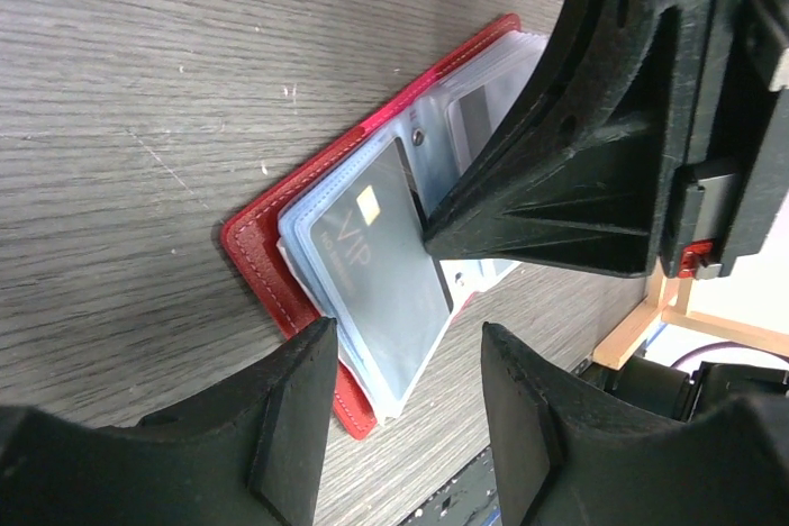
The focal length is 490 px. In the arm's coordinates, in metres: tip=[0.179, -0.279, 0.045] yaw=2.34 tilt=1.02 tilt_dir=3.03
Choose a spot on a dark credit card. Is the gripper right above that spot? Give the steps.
Dark credit card: pixel (383, 253)
Spot straight below the gripper: (358, 315)
Error right in the picture ≈ 0.014 m
Error up in the picture ≈ 0.019 m
Picture right, in the arm's axes = (cos(yaw), sin(yaw)) = (cos(2.34), sin(2.34)) = (-0.696, 0.718)
Picture up, in the arm's axes = (-sin(yaw), cos(yaw)) = (-0.718, -0.696)
Move = error right · picture right + error up · picture up = 0.014 · (-0.696, 0.718) + 0.019 · (-0.718, -0.696) = (-0.023, -0.003) m
New position = tip + move = (0.179, -0.279) + (-0.023, -0.003) = (0.156, -0.282) m
Distance to move = √((-0.023)² + (-0.003)²) = 0.023 m
Lined up (within 0.02 m)? 0.023 ≥ 0.02, so no
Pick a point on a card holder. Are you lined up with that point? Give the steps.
Card holder: pixel (264, 264)
Spot straight below the gripper: (358, 315)
Error right in the picture ≈ -0.028 m
Error up in the picture ≈ 0.021 m
Picture right, in the arm's axes = (cos(yaw), sin(yaw)) = (cos(2.34), sin(2.34)) = (-0.696, 0.718)
Picture up, in the arm's axes = (-sin(yaw), cos(yaw)) = (-0.718, -0.696)
Move = error right · picture right + error up · picture up = -0.028 · (-0.696, 0.718) + 0.021 · (-0.718, -0.696) = (0.004, -0.035) m
New position = tip + move = (0.179, -0.279) + (0.004, -0.035) = (0.183, -0.314) m
Distance to move = √(0.004² + (-0.035)²) = 0.035 m
Lined up (within 0.02 m)? 0.035 ≥ 0.02, so no
